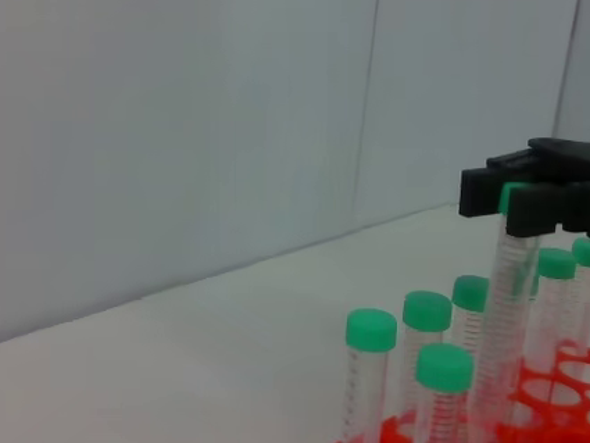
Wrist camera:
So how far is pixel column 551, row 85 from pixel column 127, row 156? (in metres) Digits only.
0.619

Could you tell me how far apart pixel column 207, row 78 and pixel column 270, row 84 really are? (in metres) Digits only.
0.067

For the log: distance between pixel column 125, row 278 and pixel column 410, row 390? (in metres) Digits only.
0.277

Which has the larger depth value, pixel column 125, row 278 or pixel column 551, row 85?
pixel column 551, row 85

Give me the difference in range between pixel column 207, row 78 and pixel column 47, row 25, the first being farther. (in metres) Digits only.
0.107

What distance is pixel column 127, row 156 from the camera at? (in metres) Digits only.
0.568

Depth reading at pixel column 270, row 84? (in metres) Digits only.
0.652

